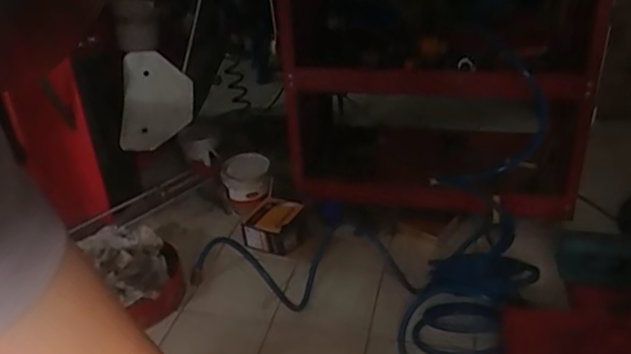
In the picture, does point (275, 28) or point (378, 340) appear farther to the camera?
point (275, 28)

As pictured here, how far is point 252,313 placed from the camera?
1144 mm

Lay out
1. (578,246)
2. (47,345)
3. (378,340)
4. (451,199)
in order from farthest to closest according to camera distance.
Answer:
(451,199) > (378,340) > (578,246) > (47,345)

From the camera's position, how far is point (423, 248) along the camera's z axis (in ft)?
4.264

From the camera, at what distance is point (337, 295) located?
3.831ft

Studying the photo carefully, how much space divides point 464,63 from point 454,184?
29.2cm

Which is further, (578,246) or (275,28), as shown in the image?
(275,28)

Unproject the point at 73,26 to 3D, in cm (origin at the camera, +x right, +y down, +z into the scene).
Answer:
(-49.7, -31.0, 118.0)

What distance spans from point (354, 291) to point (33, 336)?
95.4cm

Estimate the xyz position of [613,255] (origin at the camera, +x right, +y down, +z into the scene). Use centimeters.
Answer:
(45.9, 12.2, 88.2)

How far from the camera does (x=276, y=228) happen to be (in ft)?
4.115

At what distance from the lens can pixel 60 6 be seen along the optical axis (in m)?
1.153

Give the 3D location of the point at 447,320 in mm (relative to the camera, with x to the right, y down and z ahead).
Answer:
(260, 285, 1134)

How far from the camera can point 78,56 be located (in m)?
1.207

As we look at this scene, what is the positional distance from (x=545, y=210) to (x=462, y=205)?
17.5 centimetres

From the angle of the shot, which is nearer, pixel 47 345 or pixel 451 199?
pixel 47 345

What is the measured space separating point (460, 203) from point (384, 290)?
288 mm

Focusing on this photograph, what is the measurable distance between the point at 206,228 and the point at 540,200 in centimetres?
77.8

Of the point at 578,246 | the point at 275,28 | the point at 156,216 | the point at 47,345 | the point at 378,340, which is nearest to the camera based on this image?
the point at 47,345

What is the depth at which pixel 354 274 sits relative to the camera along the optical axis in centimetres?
119.6

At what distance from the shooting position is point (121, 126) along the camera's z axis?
1.257 metres

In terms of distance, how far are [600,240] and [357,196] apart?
0.624 meters

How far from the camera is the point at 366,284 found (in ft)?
3.830
